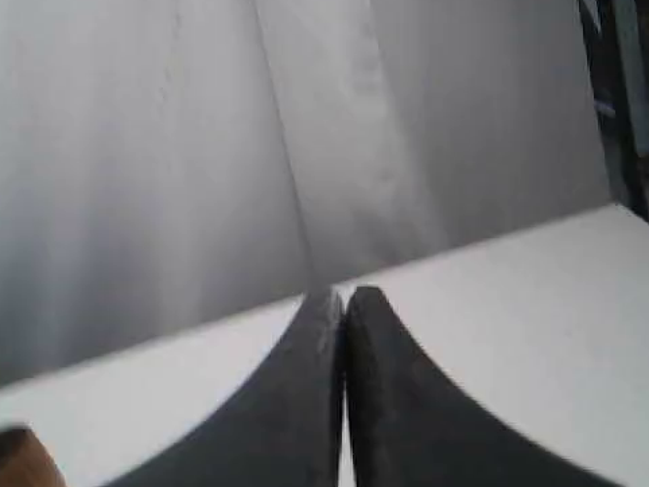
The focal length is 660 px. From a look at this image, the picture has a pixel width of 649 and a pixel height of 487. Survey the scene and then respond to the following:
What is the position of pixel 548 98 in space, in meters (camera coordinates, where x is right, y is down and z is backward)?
(0.299, -0.193, -0.872)

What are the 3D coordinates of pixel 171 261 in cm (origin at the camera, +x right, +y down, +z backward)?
(-21.2, 2.5, -93.0)

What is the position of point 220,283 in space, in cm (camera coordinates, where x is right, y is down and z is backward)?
(-14.7, 5.5, -94.7)

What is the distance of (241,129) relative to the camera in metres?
0.867

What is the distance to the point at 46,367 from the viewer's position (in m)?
0.978

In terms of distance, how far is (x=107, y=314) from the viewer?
960mm

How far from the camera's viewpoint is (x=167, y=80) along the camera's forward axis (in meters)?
0.838

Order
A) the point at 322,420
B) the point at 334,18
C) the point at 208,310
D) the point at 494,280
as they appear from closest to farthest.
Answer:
the point at 322,420
the point at 494,280
the point at 334,18
the point at 208,310

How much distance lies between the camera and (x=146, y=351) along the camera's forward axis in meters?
0.693

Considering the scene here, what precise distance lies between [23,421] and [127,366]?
100mm

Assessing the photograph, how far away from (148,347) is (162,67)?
35.5 centimetres

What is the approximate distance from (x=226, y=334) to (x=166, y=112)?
33.3cm

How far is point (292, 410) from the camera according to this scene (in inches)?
3.04

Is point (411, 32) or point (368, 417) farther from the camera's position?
point (411, 32)

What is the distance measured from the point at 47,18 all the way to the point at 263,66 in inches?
10.45

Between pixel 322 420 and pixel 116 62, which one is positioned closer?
pixel 322 420

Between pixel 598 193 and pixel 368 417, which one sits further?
pixel 598 193

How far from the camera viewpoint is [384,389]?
82 millimetres

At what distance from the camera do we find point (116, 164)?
0.876 meters

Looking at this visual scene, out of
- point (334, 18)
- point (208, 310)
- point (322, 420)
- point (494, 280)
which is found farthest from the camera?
point (208, 310)

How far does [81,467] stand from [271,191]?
0.449 m

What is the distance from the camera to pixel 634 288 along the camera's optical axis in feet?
1.785

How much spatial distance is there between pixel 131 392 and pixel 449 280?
31.5 centimetres
